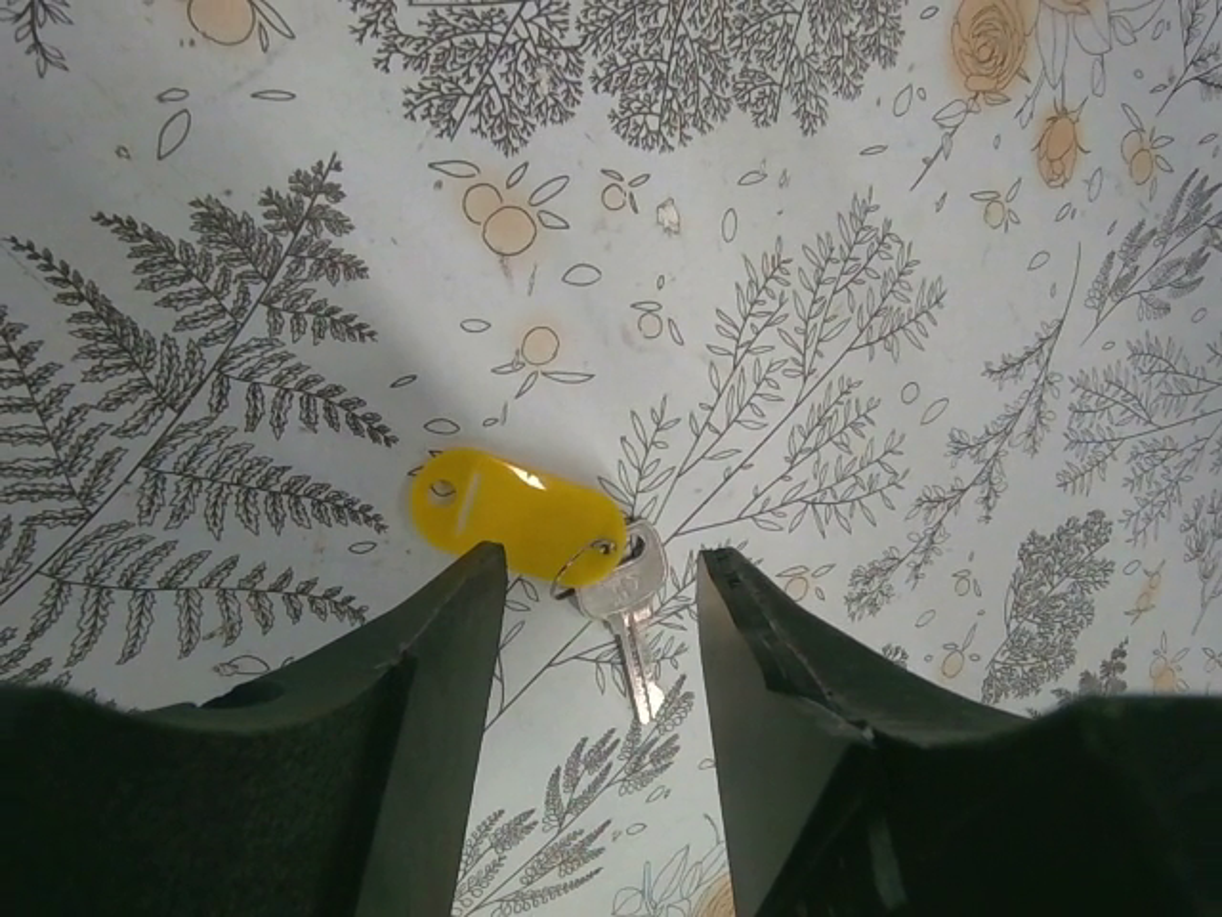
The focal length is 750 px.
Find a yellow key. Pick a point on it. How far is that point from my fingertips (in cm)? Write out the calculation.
Where the fingertips would meet: pixel (596, 561), depth ≈ 14.9 cm
Yellow key: pixel (562, 533), depth ≈ 16.3 cm
Ahead = object depth - fingertip depth = 16.3 - 14.9 = 1.4 cm
Right of the fingertips ≈ -0.8 cm
Down from the fingertips ≈ -0.4 cm
Straight-line distance = sqrt(ahead^2 + right^2 + down^2) = sqrt(1.4^2 + (-0.8)^2 + (-0.4)^2) = 1.7 cm
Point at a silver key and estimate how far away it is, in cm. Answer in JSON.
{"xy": [621, 600], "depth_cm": 17.5}
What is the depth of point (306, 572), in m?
0.147
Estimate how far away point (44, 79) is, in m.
0.117
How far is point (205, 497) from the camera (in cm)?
13.7
